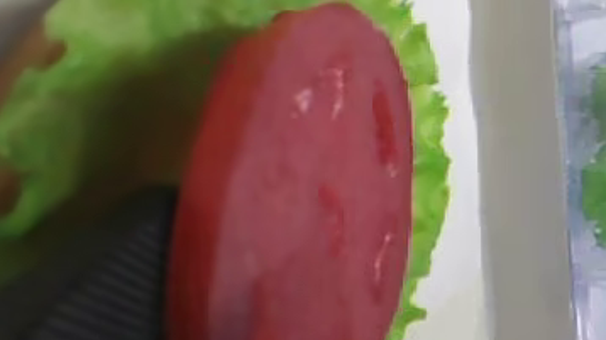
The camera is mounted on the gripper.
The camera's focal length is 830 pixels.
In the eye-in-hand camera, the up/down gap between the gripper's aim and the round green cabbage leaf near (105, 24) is 28 mm up.
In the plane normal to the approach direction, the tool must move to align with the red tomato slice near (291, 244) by 21 mm left and 2 mm down.
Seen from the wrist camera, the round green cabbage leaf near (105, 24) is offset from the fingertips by 50 mm left.
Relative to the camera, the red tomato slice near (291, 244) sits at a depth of 124 mm.
